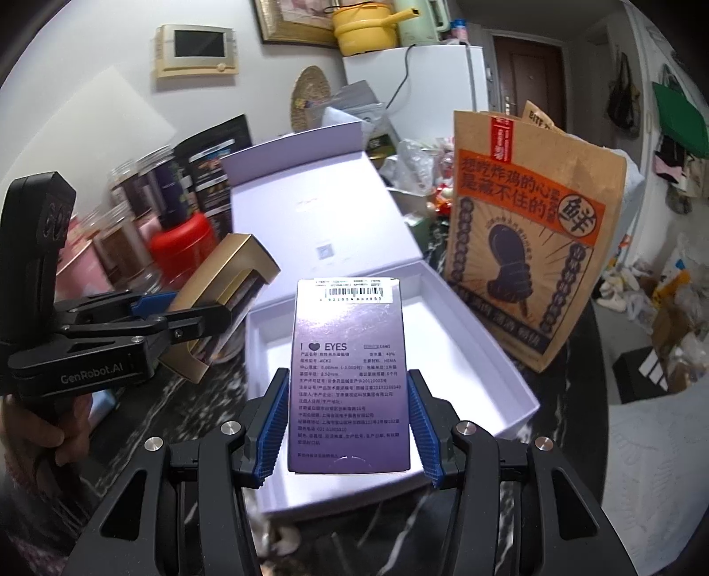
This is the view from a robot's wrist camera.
Of the point at x=526, y=162 and the point at x=384, y=101, the one in front from the camera's view is the point at x=526, y=162.
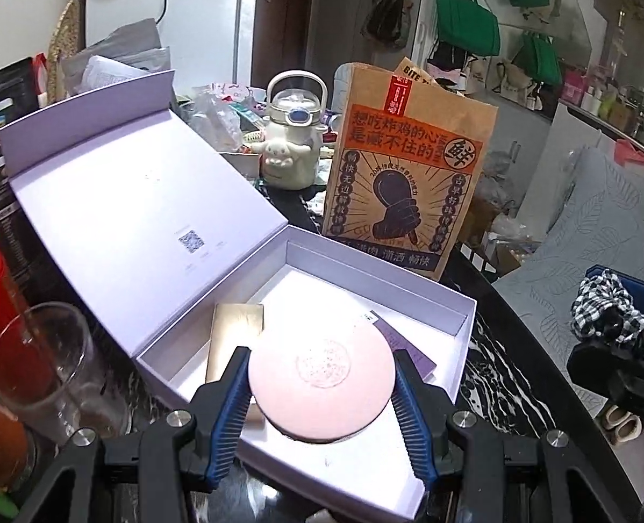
Of the point at x=441, y=1 and the point at x=517, y=167, the one in front from the camera's view is the point at x=441, y=1.
